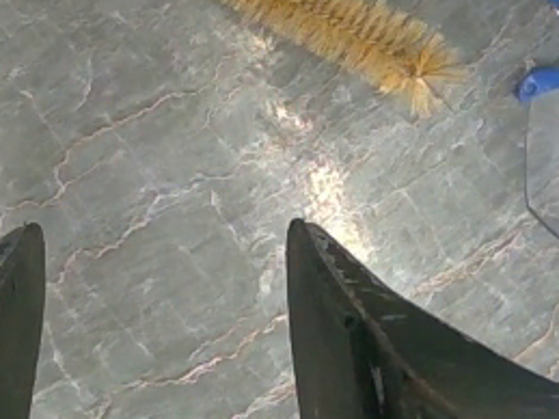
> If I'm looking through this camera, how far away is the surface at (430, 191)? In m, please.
About 0.323 m.
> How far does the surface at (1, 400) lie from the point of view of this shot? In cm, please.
About 11.0 cm.
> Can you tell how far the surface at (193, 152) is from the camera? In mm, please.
About 293 mm.
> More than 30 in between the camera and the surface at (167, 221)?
No.
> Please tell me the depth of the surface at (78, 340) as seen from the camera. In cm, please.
About 29.4 cm.
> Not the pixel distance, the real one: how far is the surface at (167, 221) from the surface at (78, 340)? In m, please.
About 0.052 m.
